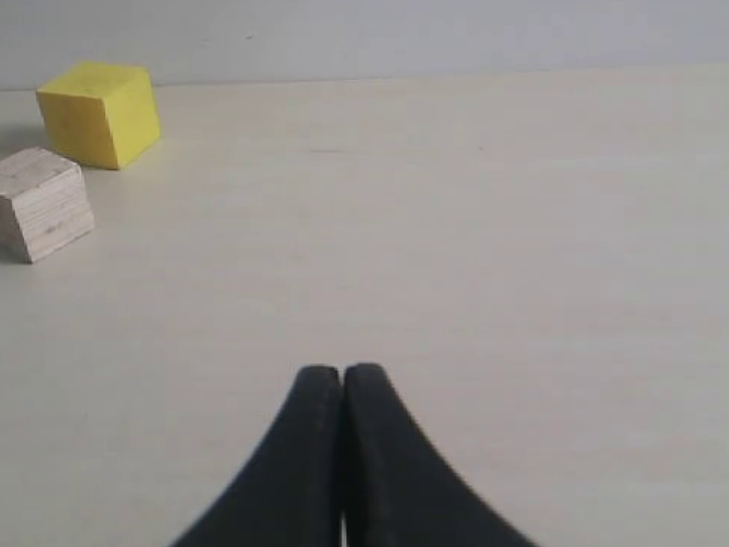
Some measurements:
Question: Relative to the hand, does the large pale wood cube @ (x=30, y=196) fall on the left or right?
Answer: left

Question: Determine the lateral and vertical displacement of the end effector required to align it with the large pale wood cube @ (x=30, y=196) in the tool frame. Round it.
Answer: left by 18 cm and down by 8 cm

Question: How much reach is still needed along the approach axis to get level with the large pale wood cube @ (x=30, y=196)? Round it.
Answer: roughly 33 cm

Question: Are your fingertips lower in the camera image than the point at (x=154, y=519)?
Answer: no

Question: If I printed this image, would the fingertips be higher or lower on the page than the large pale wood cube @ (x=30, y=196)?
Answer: lower

